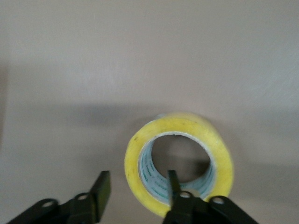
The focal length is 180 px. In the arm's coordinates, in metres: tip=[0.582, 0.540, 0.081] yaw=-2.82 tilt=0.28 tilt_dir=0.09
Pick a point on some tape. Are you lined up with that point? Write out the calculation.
Tape: at (219, 159)
Going straight down, the gripper lands at: (156, 156)
Error right in the image ≈ 0.071 m
Error up in the image ≈ 0.015 m
Image right, in the arm's axes = (cos(yaw), sin(yaw)) = (cos(-2.82), sin(-2.82)) = (-0.949, -0.316)
Image up, in the arm's axes = (-sin(yaw), cos(yaw)) = (0.316, -0.949)
Move = error right × image right + error up × image up = 0.071 × (-0.949, -0.316) + 0.015 × (0.316, -0.949) = (-0.063, -0.037) m
New position = tip + move = (0.582, 0.540) + (-0.063, -0.037) = (0.519, 0.503) m
Distance to move = √((-0.063)² + (-0.037)²) = 0.073 m
Lined up (within 0.02 m)? 0.073 ≥ 0.02, so no
